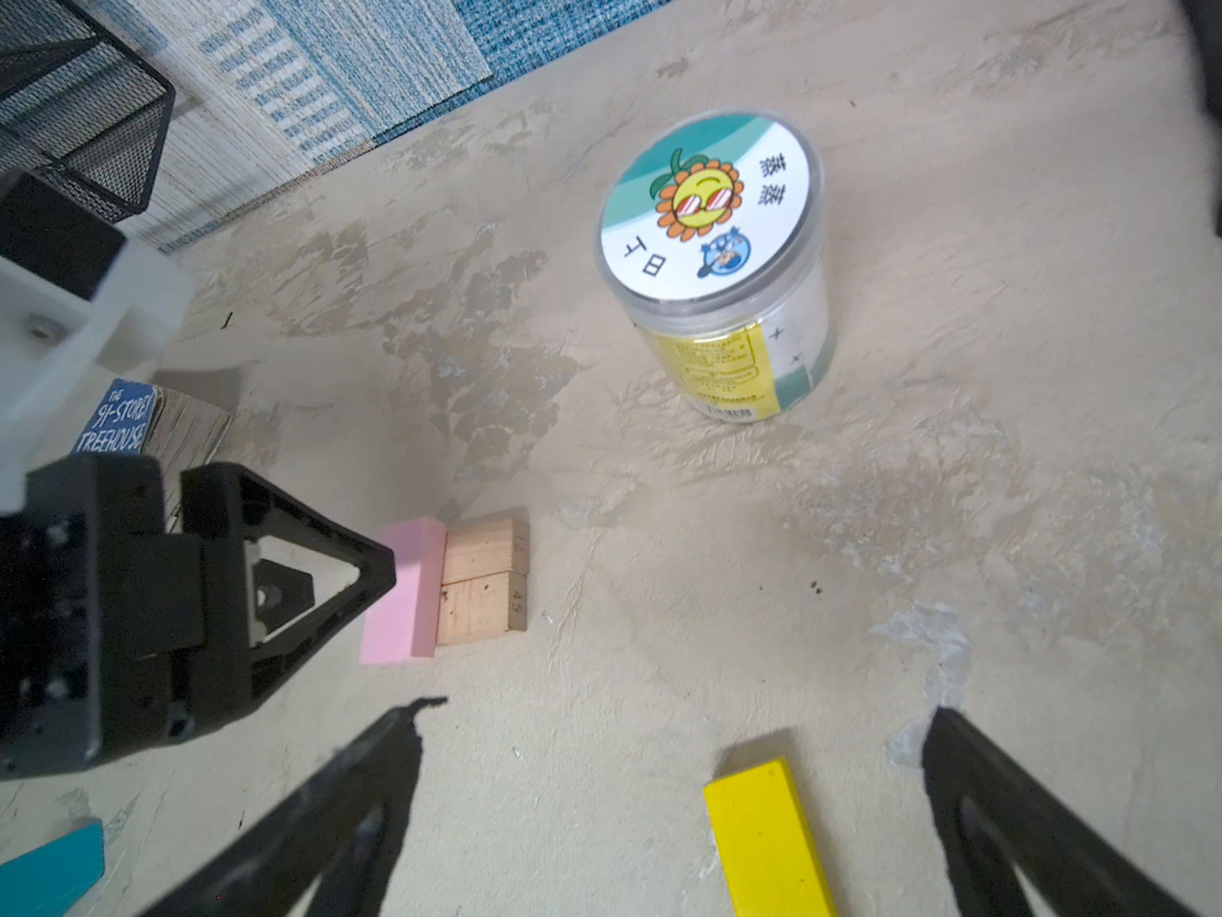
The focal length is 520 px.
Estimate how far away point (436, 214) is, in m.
0.381
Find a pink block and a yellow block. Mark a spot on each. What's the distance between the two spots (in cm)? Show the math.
Pink block: pixel (398, 638), depth ≈ 22.8 cm
Yellow block: pixel (759, 823), depth ≈ 17.2 cm
Difference across the image ≈ 15.5 cm
Depth difference = 22.8 - 17.2 = 5.6 cm
Distance = √(difference across the image² + depth difference²) = √(15.5² + 5.6²) = 16.5 cm
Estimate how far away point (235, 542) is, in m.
0.144
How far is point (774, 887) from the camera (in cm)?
16.5
